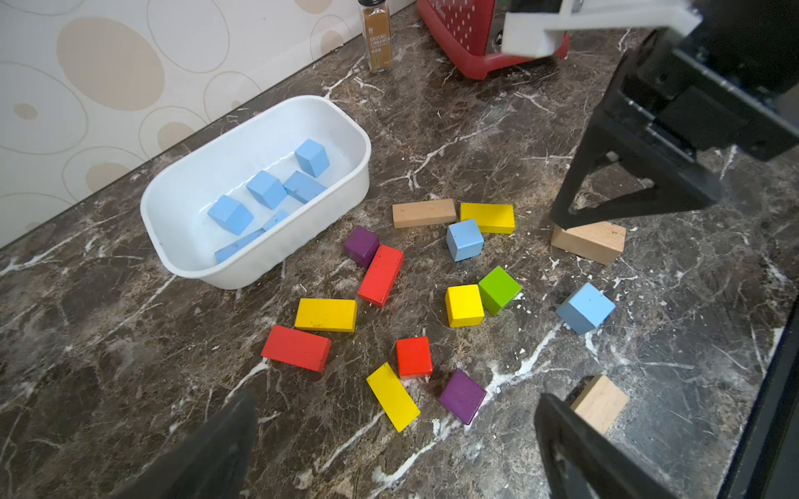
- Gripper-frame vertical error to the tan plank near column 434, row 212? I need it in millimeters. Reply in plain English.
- The up/down offset of the tan plank near column 434, row 212 from the tool axis, in the gripper frame, is 27 mm down.
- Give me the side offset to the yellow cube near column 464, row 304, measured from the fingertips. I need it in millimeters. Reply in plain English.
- The off-center distance of the yellow cube near column 464, row 304 from the gripper centerline is 65 mm to the right.
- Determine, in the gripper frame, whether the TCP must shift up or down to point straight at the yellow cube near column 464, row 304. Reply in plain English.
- In the gripper frame, pointing straight at the yellow cube near column 464, row 304 requires the gripper to move down.
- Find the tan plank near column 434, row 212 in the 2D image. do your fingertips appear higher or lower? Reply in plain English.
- The fingertips are lower in the 2D image.
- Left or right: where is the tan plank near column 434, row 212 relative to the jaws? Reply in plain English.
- To grasp the tan plank near column 434, row 212, the jaws have to slide right.
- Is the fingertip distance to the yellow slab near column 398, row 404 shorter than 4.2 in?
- no
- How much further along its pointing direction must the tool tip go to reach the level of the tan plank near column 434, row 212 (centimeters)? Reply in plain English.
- The fingertips would draw level with the tan plank near column 434, row 212 after a forward move of 25.5 cm.
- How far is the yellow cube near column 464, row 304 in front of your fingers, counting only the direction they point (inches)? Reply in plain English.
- In the gripper's forward direction, the gap from the tips to the yellow cube near column 464, row 304 measures 6.0 in.
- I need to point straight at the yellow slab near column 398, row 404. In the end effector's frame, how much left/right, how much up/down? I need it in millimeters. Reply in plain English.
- To center the yellow slab near column 398, row 404 on the tool axis, the gripper moves 1 mm to the right and 138 mm down.
